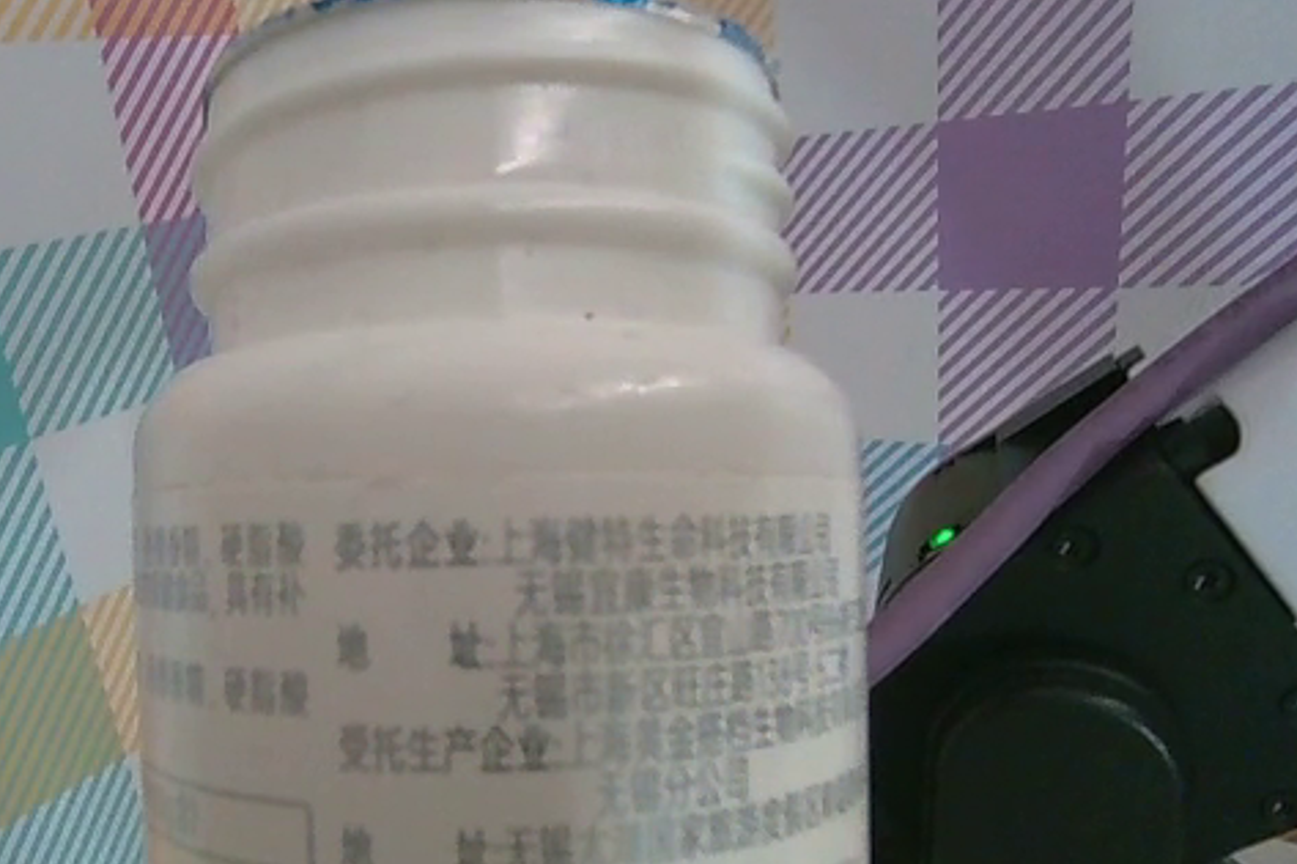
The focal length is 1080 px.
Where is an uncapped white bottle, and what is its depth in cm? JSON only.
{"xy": [497, 549], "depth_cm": 5.1}
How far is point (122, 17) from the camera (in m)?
0.53
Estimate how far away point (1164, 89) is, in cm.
49.3
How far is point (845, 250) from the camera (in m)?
0.61
